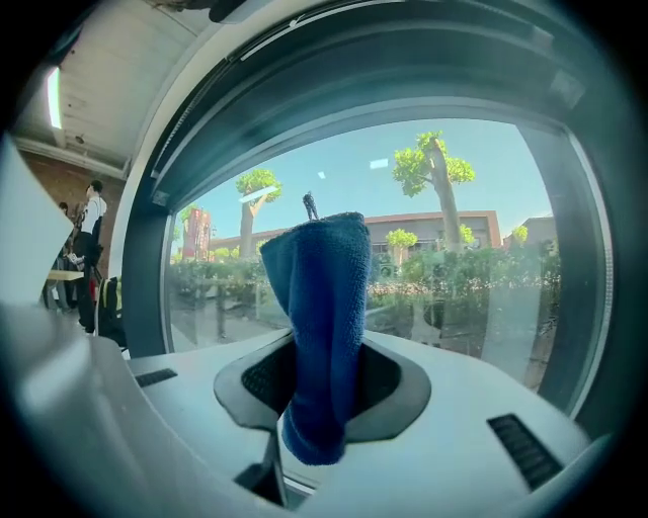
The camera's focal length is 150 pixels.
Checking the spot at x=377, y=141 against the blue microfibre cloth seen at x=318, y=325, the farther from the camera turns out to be the spot at x=377, y=141.
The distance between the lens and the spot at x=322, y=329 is 76 mm.
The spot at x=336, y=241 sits 81 mm from the camera.
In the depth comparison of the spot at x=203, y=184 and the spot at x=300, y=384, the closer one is the spot at x=300, y=384.
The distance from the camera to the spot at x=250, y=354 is 62 mm.
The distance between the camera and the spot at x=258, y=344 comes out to 74 mm.
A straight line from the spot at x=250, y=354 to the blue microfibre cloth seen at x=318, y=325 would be 37 mm long.
